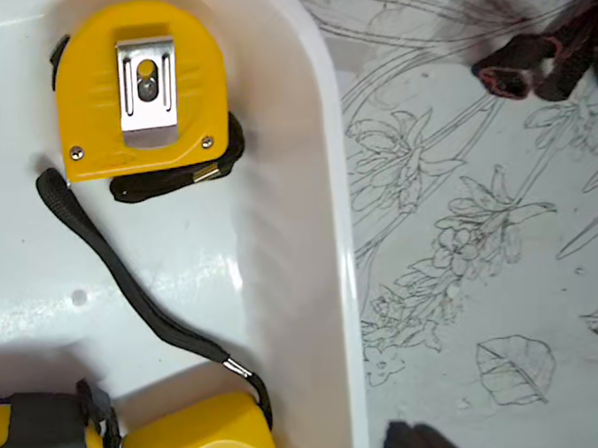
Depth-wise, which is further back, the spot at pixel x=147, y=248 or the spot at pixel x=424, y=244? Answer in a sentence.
The spot at pixel x=424, y=244 is more distant.
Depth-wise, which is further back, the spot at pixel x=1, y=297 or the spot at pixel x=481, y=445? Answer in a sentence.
The spot at pixel x=481, y=445 is more distant.
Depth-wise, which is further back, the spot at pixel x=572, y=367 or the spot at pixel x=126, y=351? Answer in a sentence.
The spot at pixel x=572, y=367 is more distant.
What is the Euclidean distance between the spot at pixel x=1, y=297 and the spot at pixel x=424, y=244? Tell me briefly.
~17.8cm
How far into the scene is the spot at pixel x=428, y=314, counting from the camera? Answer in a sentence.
It's about 30.0cm away.
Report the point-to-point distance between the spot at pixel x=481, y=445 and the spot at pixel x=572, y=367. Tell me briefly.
approx 5.4cm
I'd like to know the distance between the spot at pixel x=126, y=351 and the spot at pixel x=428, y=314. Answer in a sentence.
My estimate is 13.5cm.
